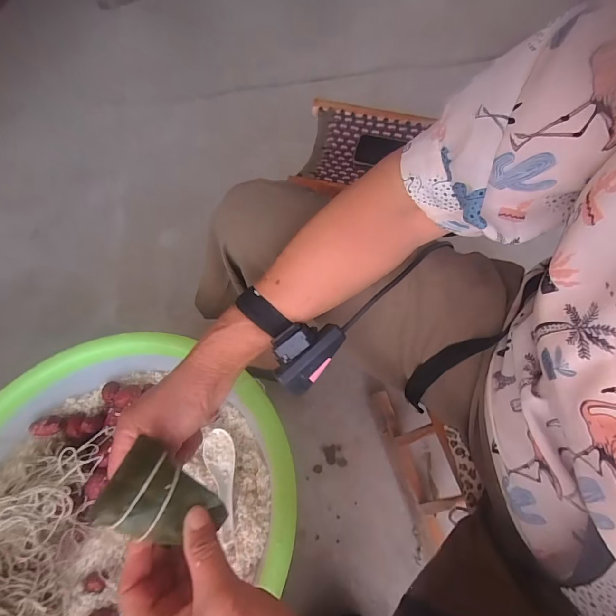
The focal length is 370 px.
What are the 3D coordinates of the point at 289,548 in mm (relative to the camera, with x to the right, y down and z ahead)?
(-16, 222, 343)

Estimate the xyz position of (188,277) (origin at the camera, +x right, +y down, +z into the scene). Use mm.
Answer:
(-355, -93, 1112)

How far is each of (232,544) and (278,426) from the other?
0.12 metres

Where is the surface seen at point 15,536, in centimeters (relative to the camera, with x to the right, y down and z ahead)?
(-29.9, 23.4, 39.5)

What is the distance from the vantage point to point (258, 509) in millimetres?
402

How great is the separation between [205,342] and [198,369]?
0.075 ft

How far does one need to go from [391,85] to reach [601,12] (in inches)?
62.00

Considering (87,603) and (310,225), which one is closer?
(310,225)

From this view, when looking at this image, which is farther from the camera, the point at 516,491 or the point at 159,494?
the point at 516,491

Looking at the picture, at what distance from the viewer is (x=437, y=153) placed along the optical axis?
0.26 m

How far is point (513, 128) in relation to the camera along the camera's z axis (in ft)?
0.69

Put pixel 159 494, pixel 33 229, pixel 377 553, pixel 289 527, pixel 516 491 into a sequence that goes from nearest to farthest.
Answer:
pixel 159 494
pixel 516 491
pixel 289 527
pixel 377 553
pixel 33 229

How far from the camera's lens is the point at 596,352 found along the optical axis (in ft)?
0.67

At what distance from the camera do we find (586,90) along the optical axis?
0.588 feet

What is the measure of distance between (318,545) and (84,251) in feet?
3.06

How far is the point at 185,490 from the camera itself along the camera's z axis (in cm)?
26.9

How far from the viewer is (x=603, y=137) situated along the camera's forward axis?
187 millimetres

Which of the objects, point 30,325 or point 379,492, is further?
point 30,325

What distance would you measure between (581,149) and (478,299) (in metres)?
0.19

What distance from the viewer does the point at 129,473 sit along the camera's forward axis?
0.26 meters

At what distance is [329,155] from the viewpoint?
689 millimetres

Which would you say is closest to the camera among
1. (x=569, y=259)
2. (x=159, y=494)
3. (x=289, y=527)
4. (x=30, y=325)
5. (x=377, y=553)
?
(x=569, y=259)

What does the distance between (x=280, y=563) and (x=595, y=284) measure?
1.096 ft
